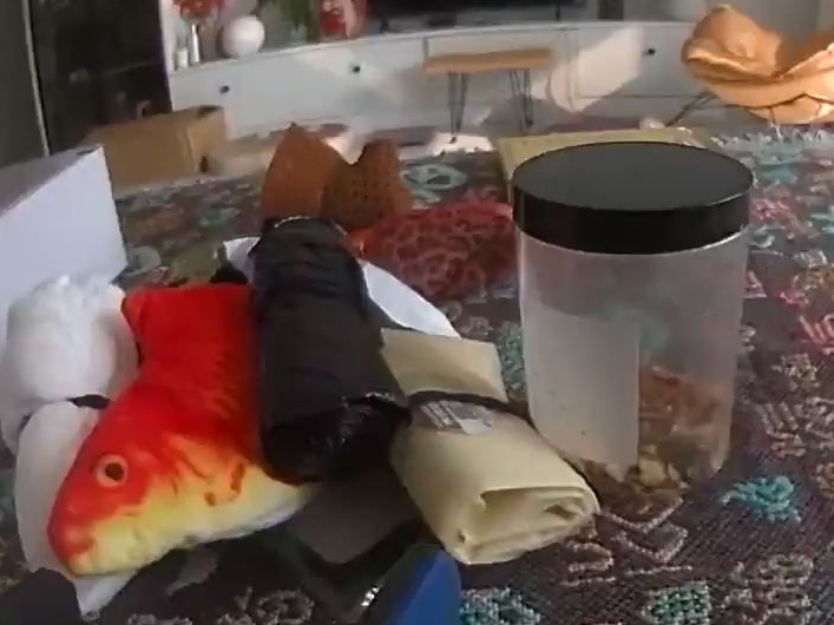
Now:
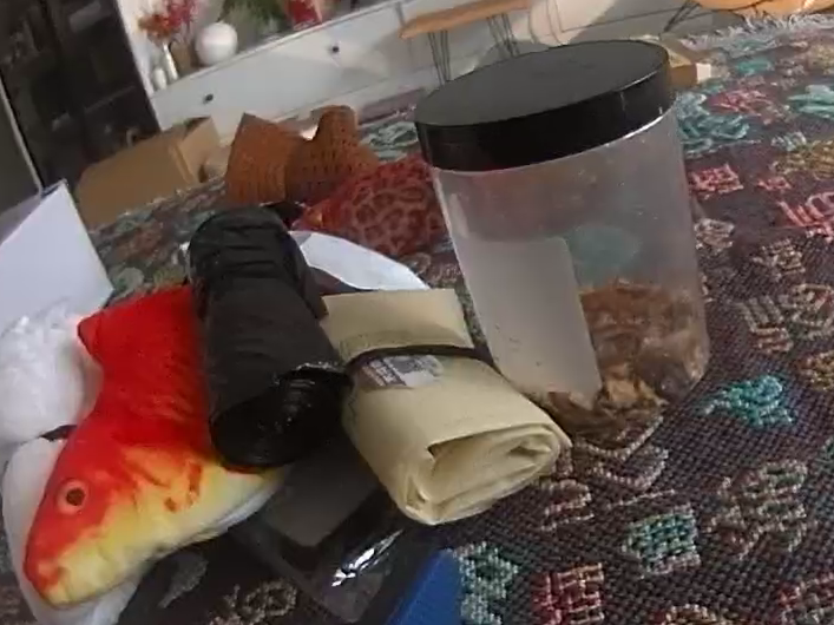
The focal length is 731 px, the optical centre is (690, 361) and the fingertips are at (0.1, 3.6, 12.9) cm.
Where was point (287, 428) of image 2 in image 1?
[338, 448]
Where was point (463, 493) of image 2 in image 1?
[498, 540]
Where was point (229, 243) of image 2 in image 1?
[301, 258]
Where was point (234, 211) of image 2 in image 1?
[298, 224]
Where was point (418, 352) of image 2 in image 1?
[470, 400]
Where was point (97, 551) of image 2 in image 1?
[131, 530]
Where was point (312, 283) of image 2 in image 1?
[372, 313]
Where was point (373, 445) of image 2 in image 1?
[423, 480]
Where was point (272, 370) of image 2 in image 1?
[340, 392]
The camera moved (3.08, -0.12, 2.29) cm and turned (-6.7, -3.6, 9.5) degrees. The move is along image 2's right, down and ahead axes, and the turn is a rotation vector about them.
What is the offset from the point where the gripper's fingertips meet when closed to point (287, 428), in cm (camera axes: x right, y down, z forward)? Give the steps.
Same point in image 1: (338, 448)
Lens distortion: too large to triangulate
Estimated depth: about 20.7 cm
Right of the camera: about -12.9 cm
Down from the camera: about 2.1 cm
Offset = (right, down, depth) - fingertips = (-12.9, 2.1, 20.7) - (0.1, 3.6, 12.9) = (-13.0, -1.5, 7.8) cm
Between the fingers? no
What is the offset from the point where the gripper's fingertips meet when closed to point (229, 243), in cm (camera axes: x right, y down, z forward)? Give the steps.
Same point in image 1: (301, 258)
Lens distortion: too large to triangulate
Estimated depth: about 22.7 cm
Right of the camera: about -16.9 cm
Down from the camera: about -4.3 cm
Offset = (right, down, depth) - fingertips = (-16.9, -4.3, 22.7) - (0.1, 3.6, 12.9) = (-17.0, -7.9, 9.8) cm
Between the fingers? no
